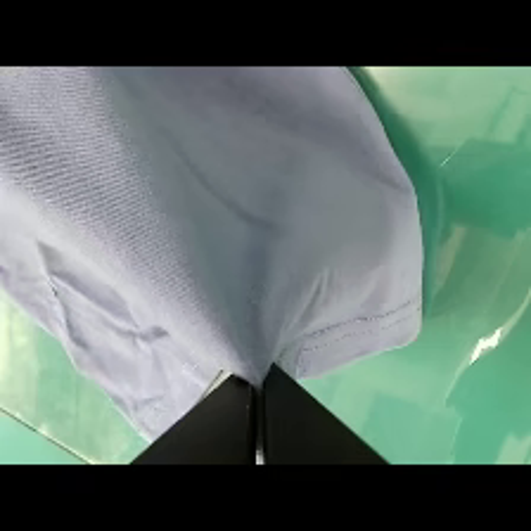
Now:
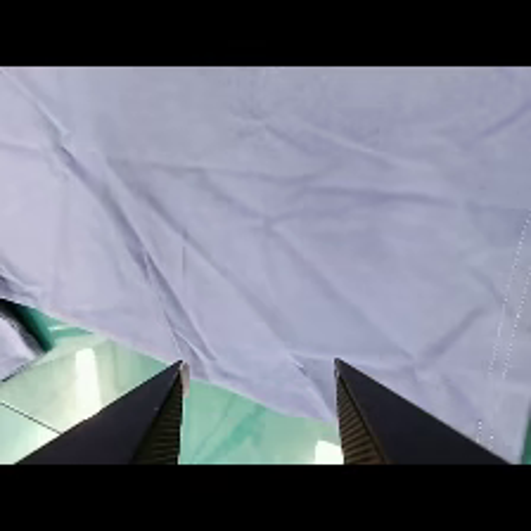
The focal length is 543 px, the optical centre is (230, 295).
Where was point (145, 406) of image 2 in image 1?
on the gripper
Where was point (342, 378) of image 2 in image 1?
on the gripper
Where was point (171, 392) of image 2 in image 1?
on the gripper
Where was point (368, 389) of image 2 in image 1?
on the gripper
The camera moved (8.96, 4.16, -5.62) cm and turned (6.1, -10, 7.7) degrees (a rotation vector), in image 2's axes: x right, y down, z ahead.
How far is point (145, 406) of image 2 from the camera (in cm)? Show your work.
Match in image 1: it moves with the camera, so can't triangulate
Estimated depth ~ 13.2 cm
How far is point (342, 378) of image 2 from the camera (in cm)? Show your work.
Match in image 1: it moves with the camera, so can't triangulate
Estimated depth ~ 15.0 cm
